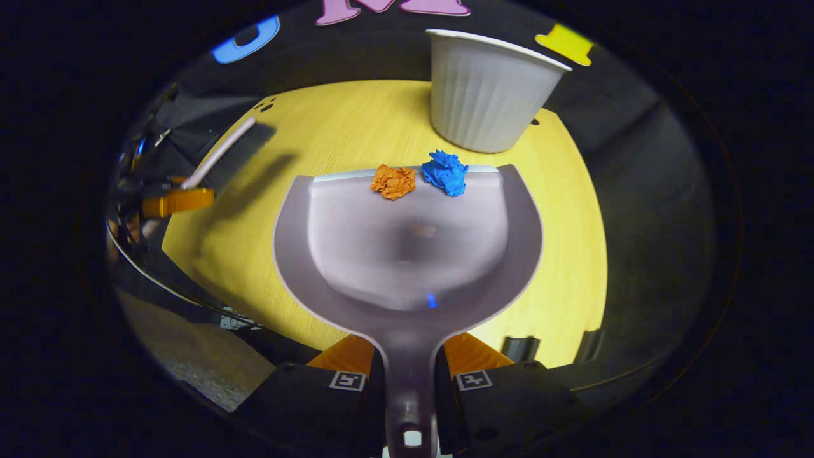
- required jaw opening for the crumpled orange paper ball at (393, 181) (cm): 4
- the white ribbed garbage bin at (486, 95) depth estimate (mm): 164
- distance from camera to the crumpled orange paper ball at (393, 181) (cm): 18
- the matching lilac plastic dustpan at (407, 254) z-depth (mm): 171
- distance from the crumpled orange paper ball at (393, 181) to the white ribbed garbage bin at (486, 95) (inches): 6
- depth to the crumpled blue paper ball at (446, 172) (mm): 166
